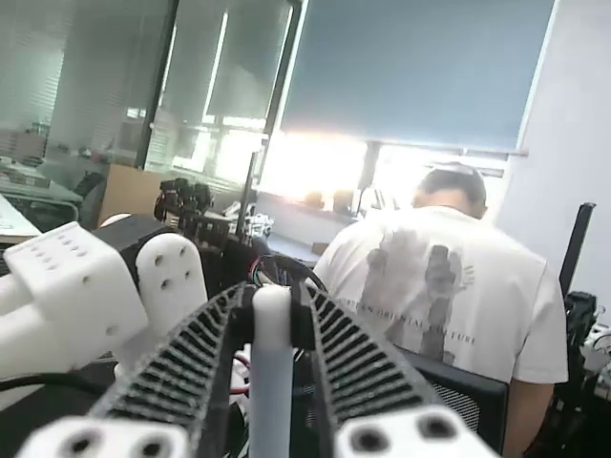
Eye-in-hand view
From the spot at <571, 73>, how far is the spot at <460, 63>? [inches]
roughly 20.1 in
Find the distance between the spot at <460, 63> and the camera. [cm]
roughly 219.0 cm
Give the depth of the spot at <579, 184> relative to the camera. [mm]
roughly 1800 mm
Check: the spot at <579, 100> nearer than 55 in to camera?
no
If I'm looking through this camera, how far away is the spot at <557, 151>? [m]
roughly 1.867 m
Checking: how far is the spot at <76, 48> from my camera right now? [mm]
roughly 2481 mm
